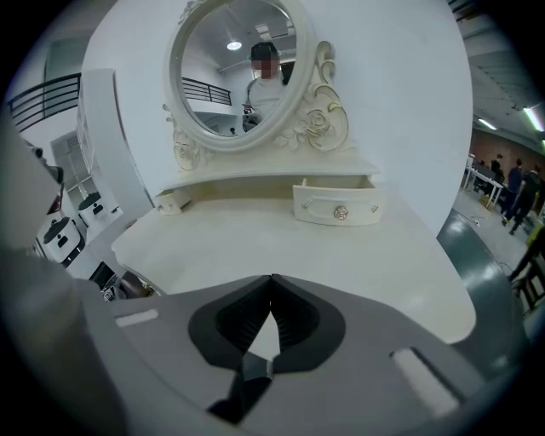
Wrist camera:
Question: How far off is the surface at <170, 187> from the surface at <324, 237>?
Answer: Roughly 52.3 cm in a straight line.

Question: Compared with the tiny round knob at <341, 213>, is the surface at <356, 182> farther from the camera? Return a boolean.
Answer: true

